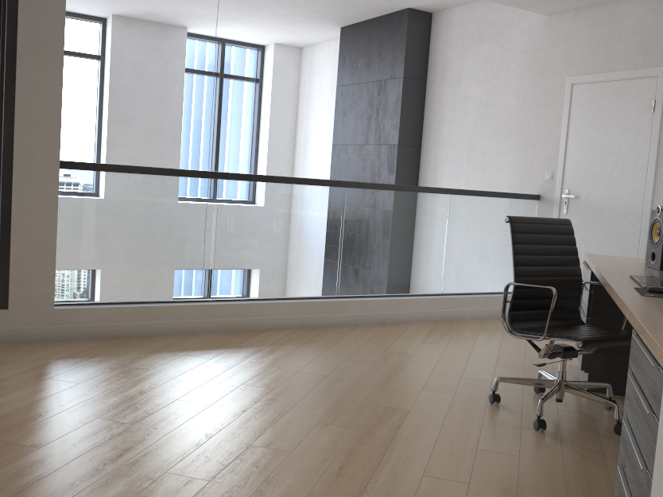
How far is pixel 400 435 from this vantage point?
3158 mm

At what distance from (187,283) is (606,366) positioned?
2.73m

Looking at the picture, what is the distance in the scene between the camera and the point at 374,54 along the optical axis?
8.16m

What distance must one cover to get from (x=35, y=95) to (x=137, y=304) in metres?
1.43

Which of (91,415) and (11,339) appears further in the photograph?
(11,339)

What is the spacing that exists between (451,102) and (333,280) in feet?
9.82

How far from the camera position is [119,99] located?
30.8 feet

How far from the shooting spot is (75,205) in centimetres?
443

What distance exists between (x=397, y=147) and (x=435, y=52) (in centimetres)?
111

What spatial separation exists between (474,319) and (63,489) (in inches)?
163

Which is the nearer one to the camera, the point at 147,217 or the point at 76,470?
the point at 76,470

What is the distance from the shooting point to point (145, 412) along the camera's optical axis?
3243mm

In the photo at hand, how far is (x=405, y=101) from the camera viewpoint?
25.3ft

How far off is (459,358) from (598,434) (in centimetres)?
137

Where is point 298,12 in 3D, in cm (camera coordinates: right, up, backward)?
(-38, 276, -823)

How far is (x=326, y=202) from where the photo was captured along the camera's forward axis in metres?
5.27

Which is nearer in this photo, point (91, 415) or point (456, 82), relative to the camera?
point (91, 415)

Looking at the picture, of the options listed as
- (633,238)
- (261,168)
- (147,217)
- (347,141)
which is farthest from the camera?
(261,168)

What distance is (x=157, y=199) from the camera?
4.66 meters

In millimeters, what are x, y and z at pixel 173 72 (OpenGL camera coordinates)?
(-2156, 2405, -9687)

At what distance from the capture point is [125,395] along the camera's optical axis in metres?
3.45

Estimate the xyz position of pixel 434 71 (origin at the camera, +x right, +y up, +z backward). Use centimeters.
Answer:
(113, 194, -769)

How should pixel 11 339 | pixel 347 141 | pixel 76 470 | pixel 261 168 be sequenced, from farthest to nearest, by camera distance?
pixel 261 168 > pixel 347 141 > pixel 11 339 > pixel 76 470
